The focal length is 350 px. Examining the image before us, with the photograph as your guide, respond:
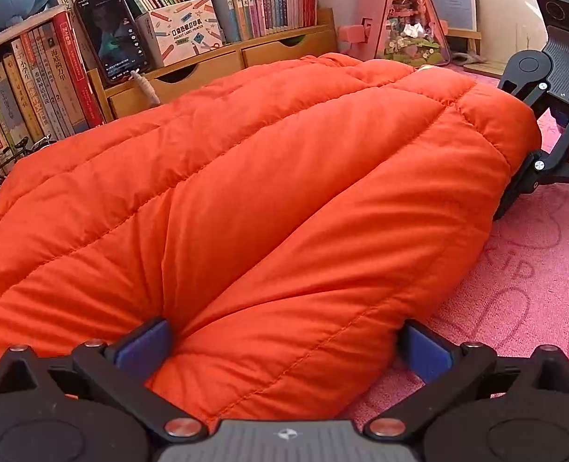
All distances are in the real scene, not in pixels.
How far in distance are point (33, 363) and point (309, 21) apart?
0.746 meters

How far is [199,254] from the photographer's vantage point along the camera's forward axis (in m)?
0.130

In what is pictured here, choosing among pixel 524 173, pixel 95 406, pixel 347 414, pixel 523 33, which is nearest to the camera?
pixel 95 406

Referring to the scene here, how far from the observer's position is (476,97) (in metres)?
0.177

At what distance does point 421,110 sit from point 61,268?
186mm

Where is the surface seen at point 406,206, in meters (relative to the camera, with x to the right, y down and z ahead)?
(0.050, -0.010, 0.136)

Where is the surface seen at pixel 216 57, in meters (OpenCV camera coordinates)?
(-0.109, -0.282, 0.507)

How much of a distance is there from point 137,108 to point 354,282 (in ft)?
1.464

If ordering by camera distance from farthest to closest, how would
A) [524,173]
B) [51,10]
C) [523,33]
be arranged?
[523,33] > [51,10] > [524,173]

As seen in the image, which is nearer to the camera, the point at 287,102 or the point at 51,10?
the point at 287,102

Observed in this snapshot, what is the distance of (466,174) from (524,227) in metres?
0.088

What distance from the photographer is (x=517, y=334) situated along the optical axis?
13.5 centimetres

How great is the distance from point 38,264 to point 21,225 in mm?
25

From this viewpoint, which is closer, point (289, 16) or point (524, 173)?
point (524, 173)

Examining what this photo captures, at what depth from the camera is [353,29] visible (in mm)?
539

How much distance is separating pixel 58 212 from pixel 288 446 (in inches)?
5.30

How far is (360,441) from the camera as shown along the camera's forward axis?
2.13 inches

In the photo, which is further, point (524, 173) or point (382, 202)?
point (524, 173)

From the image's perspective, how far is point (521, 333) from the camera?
13.5 cm

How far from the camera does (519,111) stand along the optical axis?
0.569 feet

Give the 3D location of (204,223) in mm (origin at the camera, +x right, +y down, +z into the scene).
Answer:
(-31, -3, 132)

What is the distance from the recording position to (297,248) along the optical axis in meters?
0.129

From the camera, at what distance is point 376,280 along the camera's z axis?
12.4 cm
